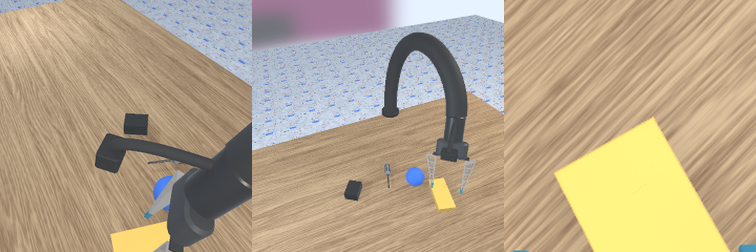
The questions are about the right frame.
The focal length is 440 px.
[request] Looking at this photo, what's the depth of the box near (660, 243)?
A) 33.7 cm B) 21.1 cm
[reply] B)
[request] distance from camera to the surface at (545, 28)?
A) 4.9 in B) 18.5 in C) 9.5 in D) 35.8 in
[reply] C)
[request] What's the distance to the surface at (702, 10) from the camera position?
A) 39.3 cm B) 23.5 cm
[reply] B)
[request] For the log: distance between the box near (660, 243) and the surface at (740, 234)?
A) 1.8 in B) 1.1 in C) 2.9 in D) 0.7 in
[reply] A)
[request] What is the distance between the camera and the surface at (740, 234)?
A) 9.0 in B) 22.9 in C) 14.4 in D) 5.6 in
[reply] A)
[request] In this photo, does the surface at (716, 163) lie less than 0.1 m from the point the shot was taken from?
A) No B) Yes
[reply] A)
